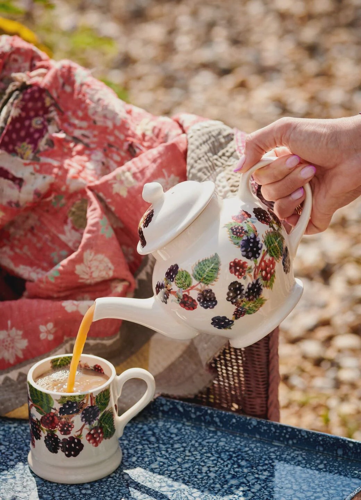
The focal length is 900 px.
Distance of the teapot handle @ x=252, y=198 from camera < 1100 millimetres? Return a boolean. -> true
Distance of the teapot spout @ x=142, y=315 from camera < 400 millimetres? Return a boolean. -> false
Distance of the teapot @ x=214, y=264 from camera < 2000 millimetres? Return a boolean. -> true
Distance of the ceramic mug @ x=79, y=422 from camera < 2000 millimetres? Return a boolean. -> true
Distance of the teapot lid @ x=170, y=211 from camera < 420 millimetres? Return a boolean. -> false
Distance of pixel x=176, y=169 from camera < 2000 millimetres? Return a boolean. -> true
